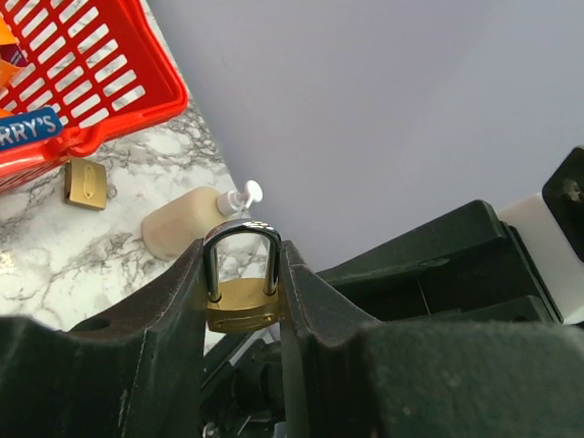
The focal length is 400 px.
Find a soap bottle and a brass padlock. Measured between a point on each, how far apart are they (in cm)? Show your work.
Soap bottle: pixel (184, 219), depth ≈ 52.6 cm
Brass padlock: pixel (243, 305), depth ≈ 14.9 cm
Offset in the image plane ≈ 9.5 cm
Depth offset = 52.6 - 14.9 = 37.7 cm
Distance = √(offset in the image plane² + depth offset²) = √(9.5² + 37.7²) = 38.9 cm
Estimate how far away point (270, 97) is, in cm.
79.4
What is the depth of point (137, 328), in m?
0.070
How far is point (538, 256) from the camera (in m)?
0.191
